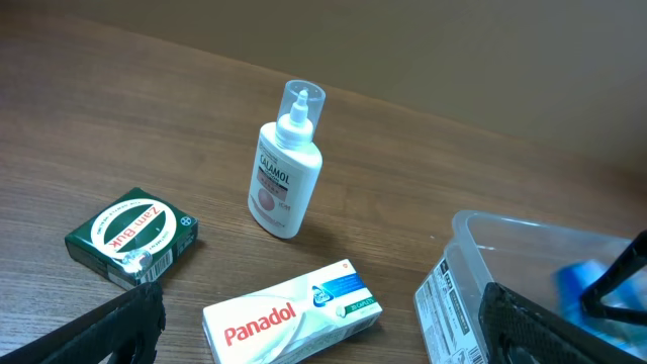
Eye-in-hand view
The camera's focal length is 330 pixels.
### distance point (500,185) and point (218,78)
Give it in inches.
They're about 18 inches apart.

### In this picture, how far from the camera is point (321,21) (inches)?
21 inches from the camera.

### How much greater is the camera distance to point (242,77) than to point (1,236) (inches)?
I'd say 12 inches.

